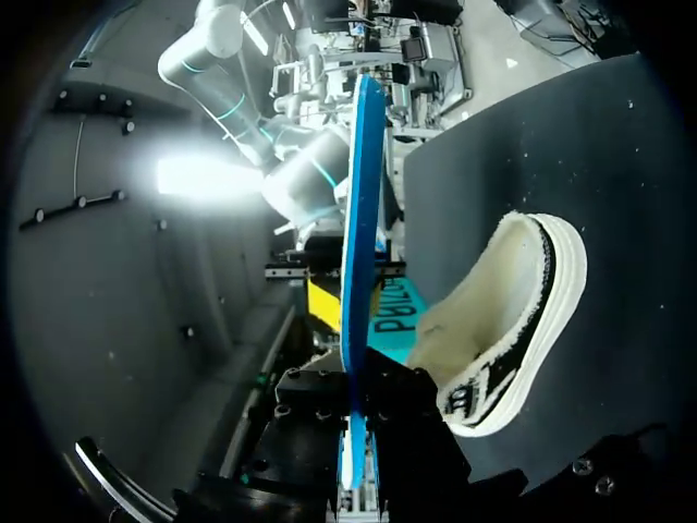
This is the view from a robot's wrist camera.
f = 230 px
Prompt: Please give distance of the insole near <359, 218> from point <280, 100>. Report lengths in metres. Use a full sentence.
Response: The insole near <359, 218> and point <280, 100> sit about 1.51 m from each other.

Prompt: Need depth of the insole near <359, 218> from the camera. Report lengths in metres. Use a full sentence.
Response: From where the picture was taken, the insole near <359, 218> is about 0.08 m away.

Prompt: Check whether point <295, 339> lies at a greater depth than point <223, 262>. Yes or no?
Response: yes

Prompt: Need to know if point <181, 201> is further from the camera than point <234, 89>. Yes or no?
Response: yes

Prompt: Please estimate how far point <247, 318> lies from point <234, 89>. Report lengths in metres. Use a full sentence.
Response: Taking depth into account, point <247, 318> and point <234, 89> are 4.37 m apart.

